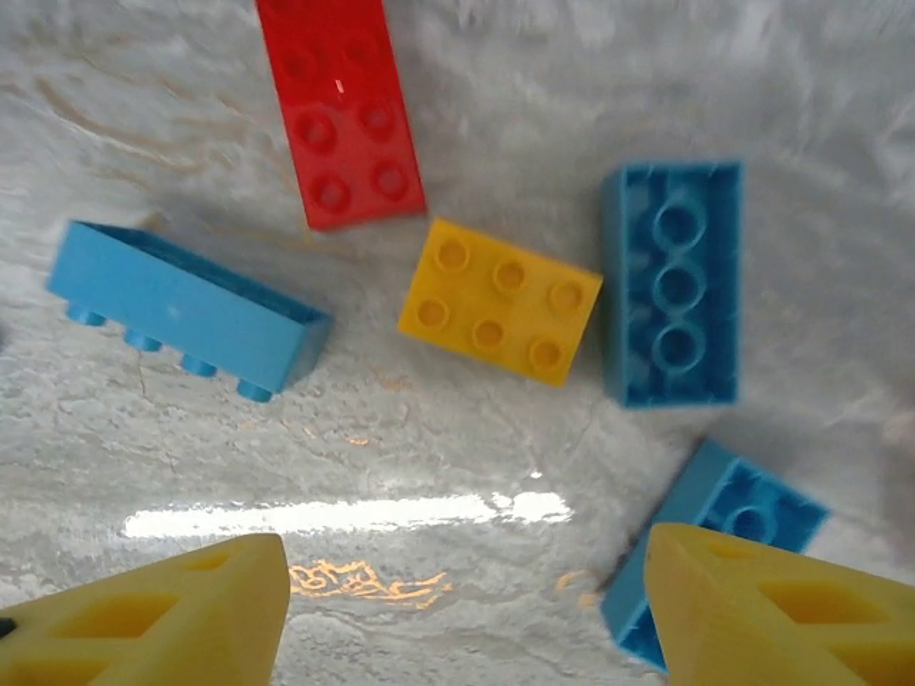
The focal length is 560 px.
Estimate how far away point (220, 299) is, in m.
0.136
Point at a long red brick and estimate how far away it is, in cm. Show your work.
Location: (340, 113)
Endpoints: (283, 119), (402, 92)
Span in pixels = √((402 - 283)² + (119 - 92)²) = 122 px
Real span ≈ 3.1 cm
Distance from the camera = focal length × real span / span in pixels = 560 × 3.1 / 122 = 14.2 cm
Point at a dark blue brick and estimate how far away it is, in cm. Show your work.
Location: (672, 280)
Endpoints: (672, 163), (672, 406)
Span in pixels = 406 - 163 = 243 px
Real span ≈ 6.3 cm
Distance from the camera = focal length × real span / span in pixels = 560 × 6.3 / 243 = 14.5 cm
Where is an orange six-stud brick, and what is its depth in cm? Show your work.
Location: (501, 300)
Endpoints: (415, 273), (583, 334)
Span in pixels = √((583 - 415)² + (334 - 273)²) = 179 px
Real span ≈ 4.7 cm
Distance from the camera = focal length × real span / span in pixels = 560 × 4.7 / 179 = 14.7 cm
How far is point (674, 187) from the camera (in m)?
0.144
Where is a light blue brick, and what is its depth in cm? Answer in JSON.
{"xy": [188, 309], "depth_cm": 13.6}
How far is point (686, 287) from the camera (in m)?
0.148
